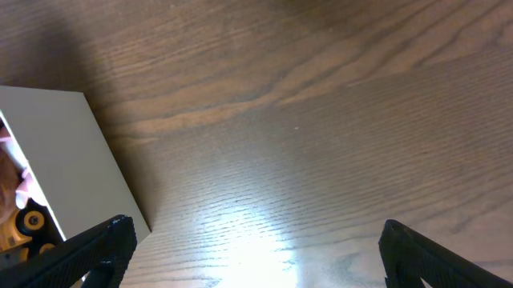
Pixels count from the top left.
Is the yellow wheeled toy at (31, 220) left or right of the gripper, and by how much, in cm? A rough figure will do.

24 left

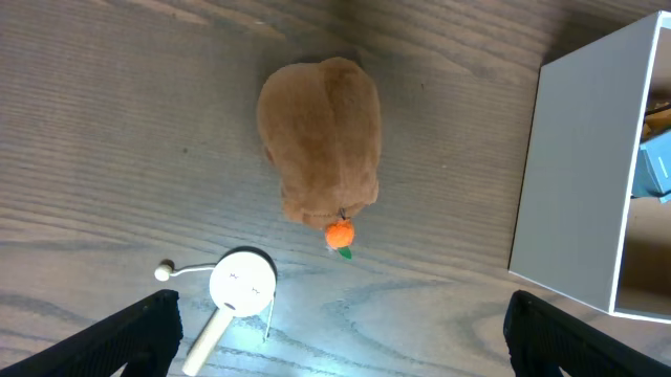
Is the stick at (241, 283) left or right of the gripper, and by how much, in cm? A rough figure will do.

8 left

